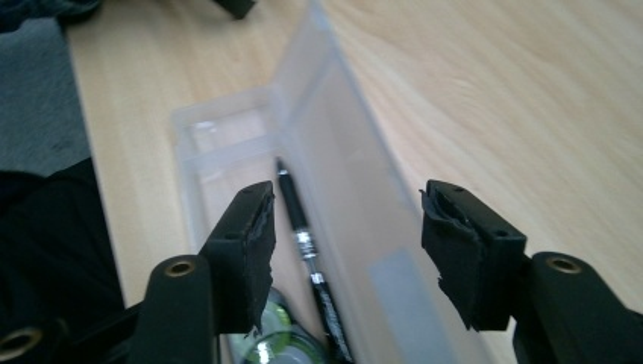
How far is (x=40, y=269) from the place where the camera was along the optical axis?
265 millimetres

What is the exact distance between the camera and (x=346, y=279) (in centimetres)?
20.0

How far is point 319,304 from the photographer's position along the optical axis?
191mm

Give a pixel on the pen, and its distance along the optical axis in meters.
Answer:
(308, 251), 0.199 meters

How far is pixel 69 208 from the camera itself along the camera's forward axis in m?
0.299

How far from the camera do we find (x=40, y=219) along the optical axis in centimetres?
29.3

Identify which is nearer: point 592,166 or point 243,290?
point 243,290

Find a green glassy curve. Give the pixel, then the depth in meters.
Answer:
(284, 349), 0.174 meters

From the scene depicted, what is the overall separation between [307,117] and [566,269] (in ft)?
0.670

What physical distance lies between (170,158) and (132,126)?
44 mm

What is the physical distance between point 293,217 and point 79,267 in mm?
204

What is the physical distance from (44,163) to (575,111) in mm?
1241

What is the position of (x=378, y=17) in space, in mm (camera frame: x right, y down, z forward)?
(51, -146, 292)

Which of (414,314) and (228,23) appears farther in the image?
(228,23)

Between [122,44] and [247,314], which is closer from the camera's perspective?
[247,314]

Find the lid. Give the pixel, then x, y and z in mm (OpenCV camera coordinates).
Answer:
(357,199), at (24, 12, 221)

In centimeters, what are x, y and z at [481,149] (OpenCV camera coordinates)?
(11.5, -2.3, 23.5)

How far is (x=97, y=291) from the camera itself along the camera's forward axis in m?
0.271

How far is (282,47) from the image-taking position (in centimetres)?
28.0

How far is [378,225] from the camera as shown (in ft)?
0.701
